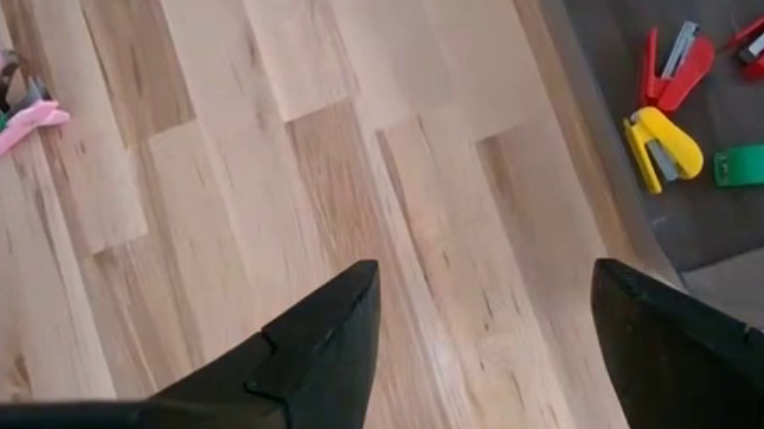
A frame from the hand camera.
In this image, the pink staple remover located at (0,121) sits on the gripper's left.
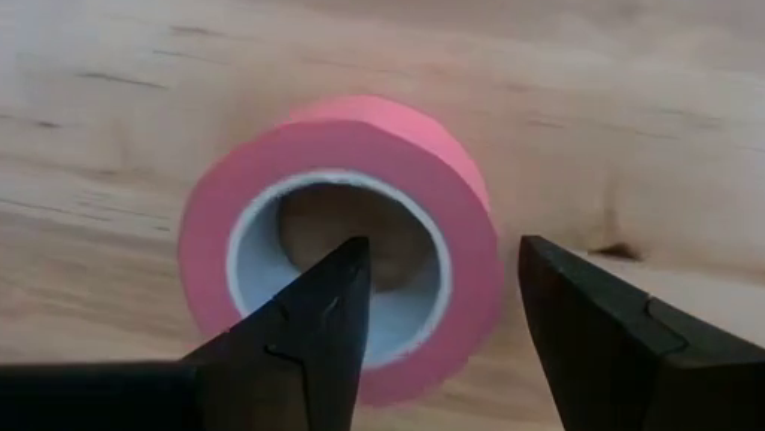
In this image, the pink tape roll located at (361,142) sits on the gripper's left.
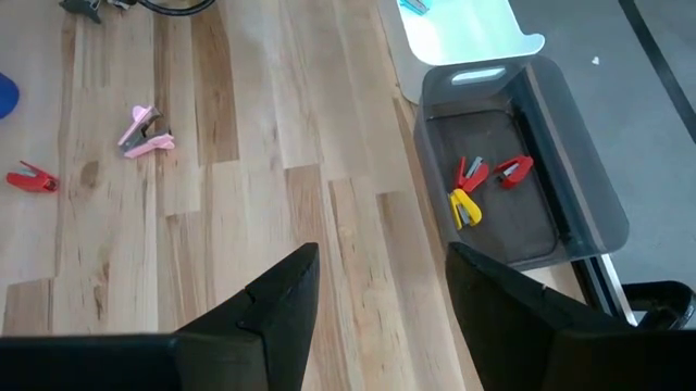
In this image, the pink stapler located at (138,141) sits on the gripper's left.
